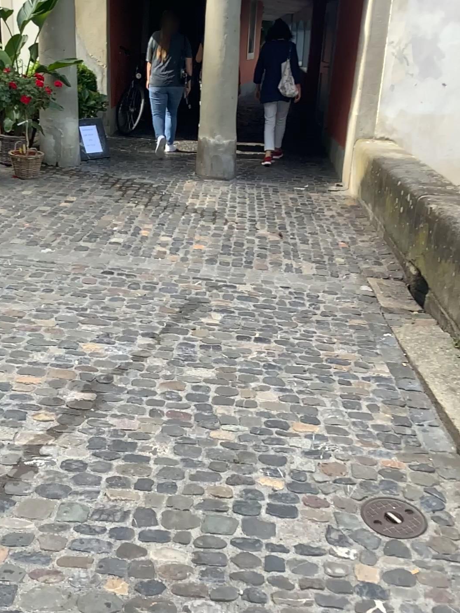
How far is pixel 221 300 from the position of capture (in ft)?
14.1

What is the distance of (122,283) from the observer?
14.4 feet

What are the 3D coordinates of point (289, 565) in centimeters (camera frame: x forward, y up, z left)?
(213, -80, -18)

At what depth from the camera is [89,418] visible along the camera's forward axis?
2835mm

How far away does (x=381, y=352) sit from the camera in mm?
3777

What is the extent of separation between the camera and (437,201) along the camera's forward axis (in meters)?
4.89

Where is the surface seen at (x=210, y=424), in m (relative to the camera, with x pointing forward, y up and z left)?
(2.89, -0.49, 0.08)

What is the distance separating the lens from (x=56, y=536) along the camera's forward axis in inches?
84.7

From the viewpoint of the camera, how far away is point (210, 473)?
2547 mm

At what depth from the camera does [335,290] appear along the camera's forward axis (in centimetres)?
468

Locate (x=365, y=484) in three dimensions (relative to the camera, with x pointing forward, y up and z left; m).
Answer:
(2.60, -0.67, -0.51)

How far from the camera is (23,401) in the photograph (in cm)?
291

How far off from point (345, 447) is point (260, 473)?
1.43 ft

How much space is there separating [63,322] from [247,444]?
1.44 metres

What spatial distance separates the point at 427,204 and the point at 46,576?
3771mm

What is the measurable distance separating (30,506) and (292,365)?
1613 millimetres
